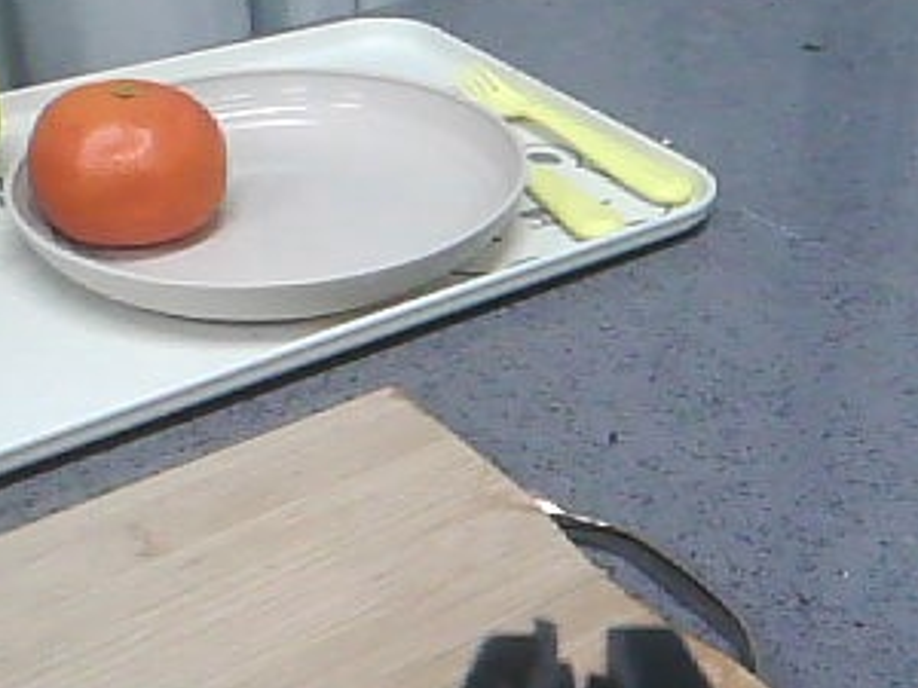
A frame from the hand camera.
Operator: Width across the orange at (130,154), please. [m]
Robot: 0.07 m
